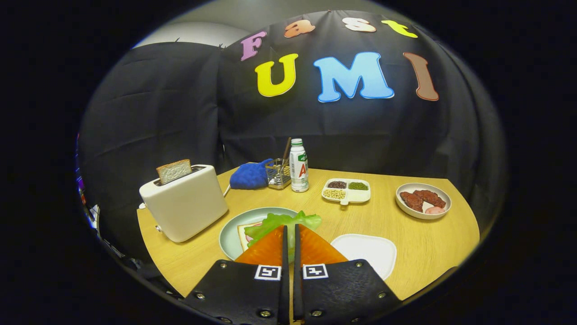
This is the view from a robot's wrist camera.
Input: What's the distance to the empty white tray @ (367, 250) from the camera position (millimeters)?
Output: Depth: 211 mm.
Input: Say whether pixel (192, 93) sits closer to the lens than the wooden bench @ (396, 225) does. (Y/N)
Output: N.
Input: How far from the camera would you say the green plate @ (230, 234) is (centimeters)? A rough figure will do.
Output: Approximately 27 cm.
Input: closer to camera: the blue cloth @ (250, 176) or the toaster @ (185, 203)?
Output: Pretty sure it's the toaster.
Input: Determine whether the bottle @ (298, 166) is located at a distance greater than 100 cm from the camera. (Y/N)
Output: N.
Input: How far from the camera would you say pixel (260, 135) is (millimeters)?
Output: Approximately 840 mm.
